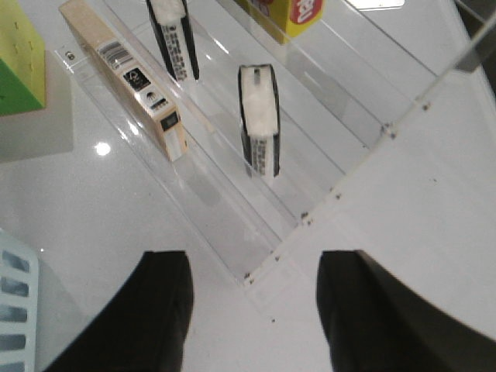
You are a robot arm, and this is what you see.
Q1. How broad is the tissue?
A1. 25 millimetres

